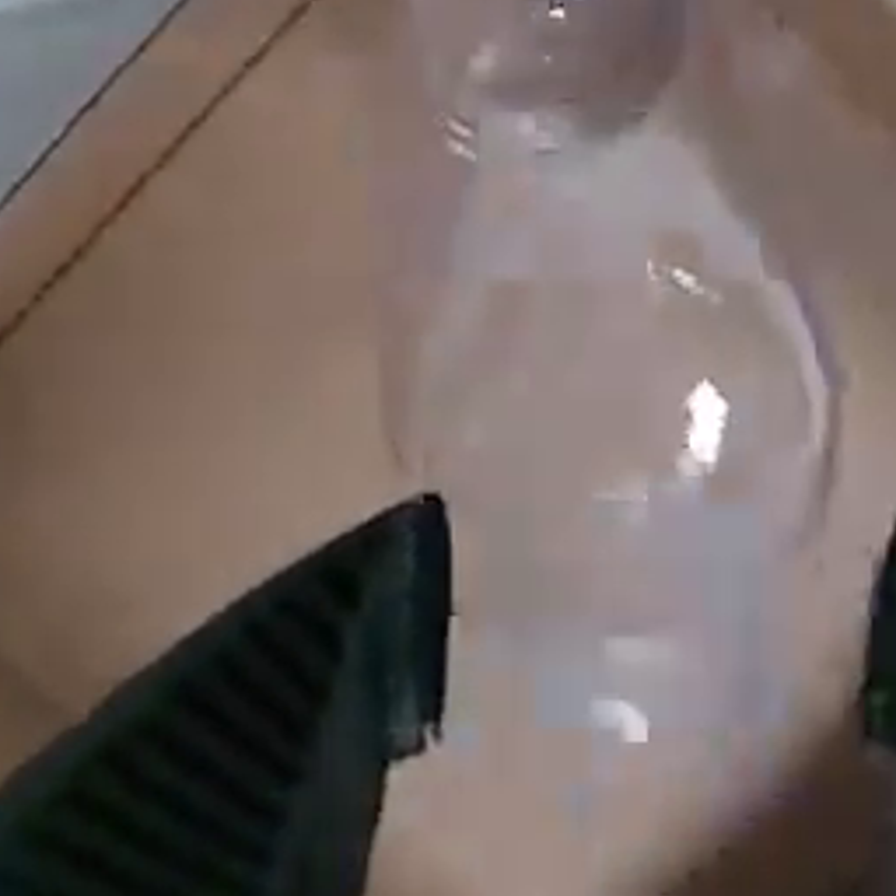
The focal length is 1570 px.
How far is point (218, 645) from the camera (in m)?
0.113
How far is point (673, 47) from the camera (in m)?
0.222
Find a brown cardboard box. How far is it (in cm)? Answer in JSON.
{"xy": [120, 418], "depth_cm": 22.7}
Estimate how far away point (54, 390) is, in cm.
22.6
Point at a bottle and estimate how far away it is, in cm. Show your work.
Location: (610, 376)
Edge pixels: (400, 312), (803, 298)
Size in pixels = √((803 - 400)² + (312 - 298)²) = 403 px
Real size ≈ 5.8 cm
Depth = focal length × real size / size in pixels = 1570 × 5.8 / 403 = 22.6 cm
